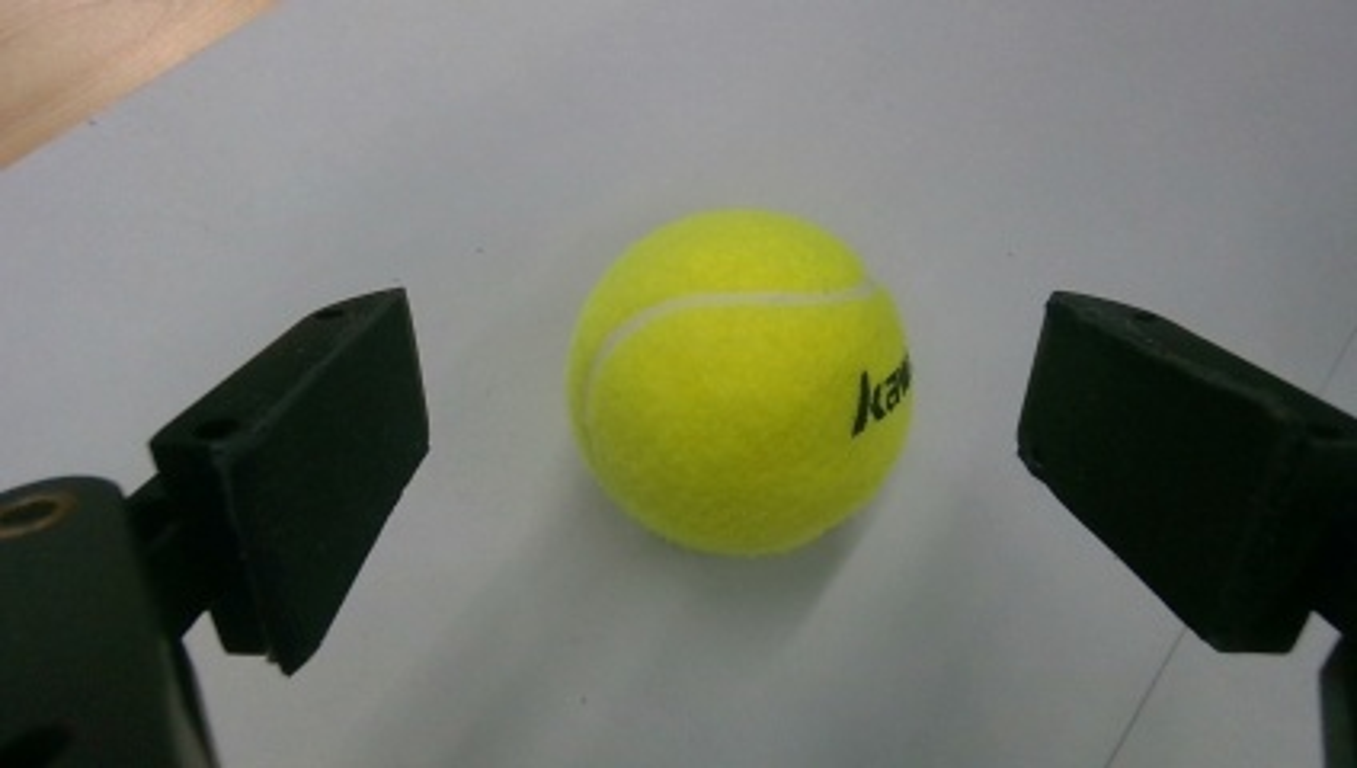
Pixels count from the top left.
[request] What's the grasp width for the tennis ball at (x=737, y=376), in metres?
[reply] ~0.060 metres
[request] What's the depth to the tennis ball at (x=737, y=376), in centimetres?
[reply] ~10.7 centimetres
